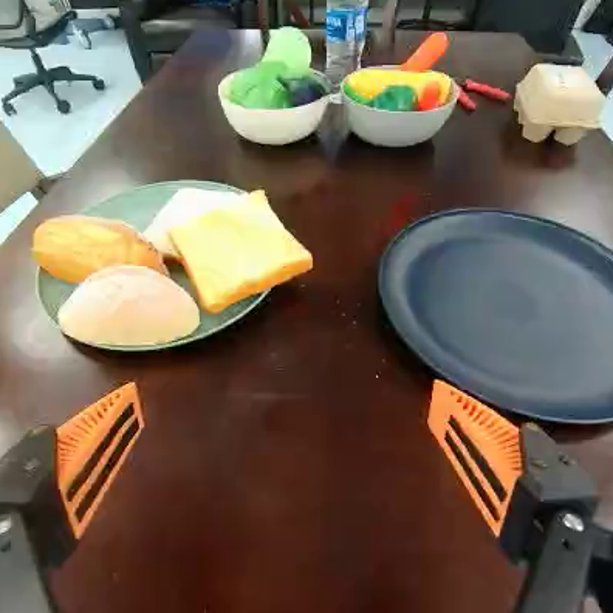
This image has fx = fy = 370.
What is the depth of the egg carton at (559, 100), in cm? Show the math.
True span ~ 10.9 cm
Edges: (554, 139), (564, 66)
Apparent span = sqrt((564 - 554)**2 + (139 - 66)**2) = 74 px
Distance from the camera = focal length * true span / apparent span = 370 * 10.9 / 74 = 54.5 cm
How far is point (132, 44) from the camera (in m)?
2.127
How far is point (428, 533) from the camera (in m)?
0.239
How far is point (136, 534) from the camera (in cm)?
24.2
